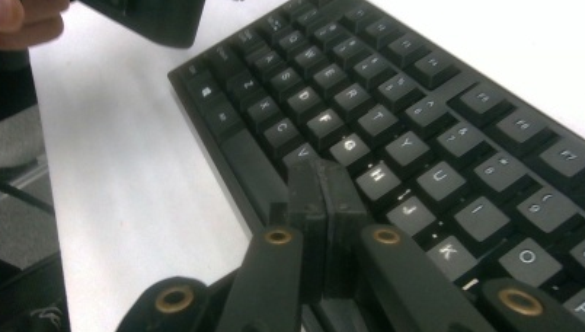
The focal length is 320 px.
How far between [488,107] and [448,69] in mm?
27

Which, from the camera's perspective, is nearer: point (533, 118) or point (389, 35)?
point (533, 118)

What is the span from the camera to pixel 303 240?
0.066 m

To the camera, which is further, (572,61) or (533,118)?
(572,61)

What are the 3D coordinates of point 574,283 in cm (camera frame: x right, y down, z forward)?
(8.7, 3.6, 9.9)

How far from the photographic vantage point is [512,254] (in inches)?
4.17

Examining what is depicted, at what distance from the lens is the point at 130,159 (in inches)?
7.39

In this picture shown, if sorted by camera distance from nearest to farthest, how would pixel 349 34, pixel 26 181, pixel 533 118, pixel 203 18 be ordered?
pixel 533 118
pixel 349 34
pixel 203 18
pixel 26 181

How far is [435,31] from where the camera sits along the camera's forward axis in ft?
0.639

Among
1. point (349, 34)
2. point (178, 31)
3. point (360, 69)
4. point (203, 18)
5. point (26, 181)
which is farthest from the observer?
point (26, 181)

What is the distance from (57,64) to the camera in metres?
0.253

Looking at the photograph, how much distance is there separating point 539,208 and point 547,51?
0.111m

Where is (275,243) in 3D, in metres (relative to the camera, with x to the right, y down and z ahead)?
(-0.003, 0.016, 0.065)

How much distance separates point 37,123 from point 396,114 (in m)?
1.499

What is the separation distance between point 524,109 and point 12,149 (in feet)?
5.065

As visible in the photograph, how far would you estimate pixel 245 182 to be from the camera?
145 mm

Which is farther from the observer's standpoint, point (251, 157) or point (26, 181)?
point (26, 181)

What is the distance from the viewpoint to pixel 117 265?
0.154 m

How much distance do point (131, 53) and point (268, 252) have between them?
9.45 inches

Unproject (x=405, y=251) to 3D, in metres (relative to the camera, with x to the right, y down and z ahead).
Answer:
(0.022, 0.017, 0.063)

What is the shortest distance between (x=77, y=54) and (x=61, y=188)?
0.131 m

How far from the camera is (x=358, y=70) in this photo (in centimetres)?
16.0

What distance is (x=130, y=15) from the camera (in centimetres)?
10.0
